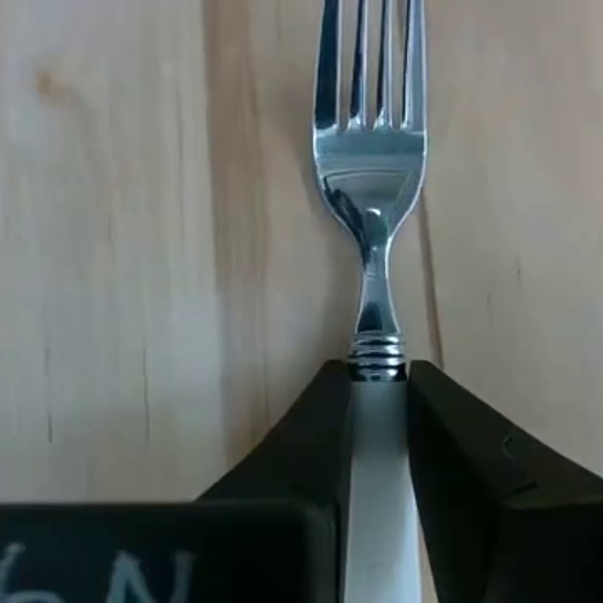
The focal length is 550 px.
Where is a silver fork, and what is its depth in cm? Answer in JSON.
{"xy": [371, 148], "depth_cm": 11.0}
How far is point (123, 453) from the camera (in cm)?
10.9
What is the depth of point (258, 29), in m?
0.12
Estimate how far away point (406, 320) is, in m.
0.11
